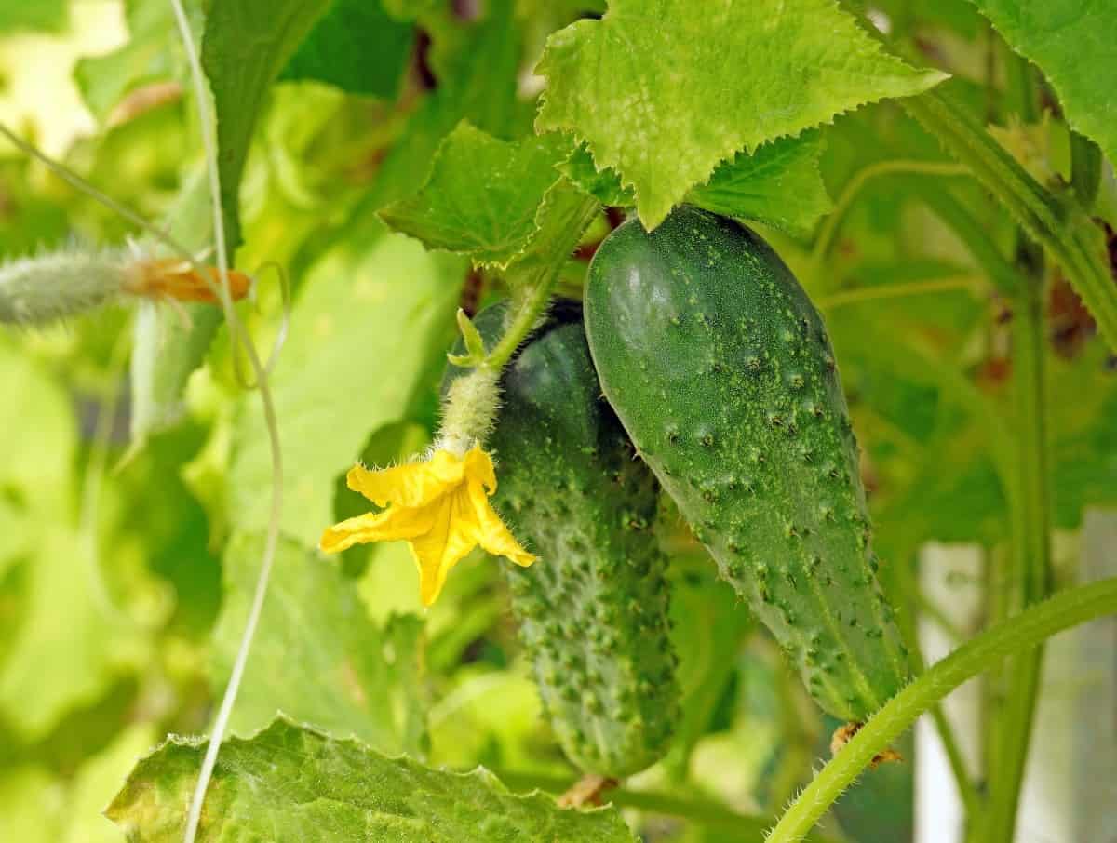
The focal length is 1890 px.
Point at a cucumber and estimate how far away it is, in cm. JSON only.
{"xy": [750, 439], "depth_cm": 35.3}
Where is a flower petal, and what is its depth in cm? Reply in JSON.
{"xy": [408, 480], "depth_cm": 34.7}
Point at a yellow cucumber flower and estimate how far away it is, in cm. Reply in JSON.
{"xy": [431, 515], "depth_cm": 35.1}
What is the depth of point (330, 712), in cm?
50.4
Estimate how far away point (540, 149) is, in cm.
36.3
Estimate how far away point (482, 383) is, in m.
0.363
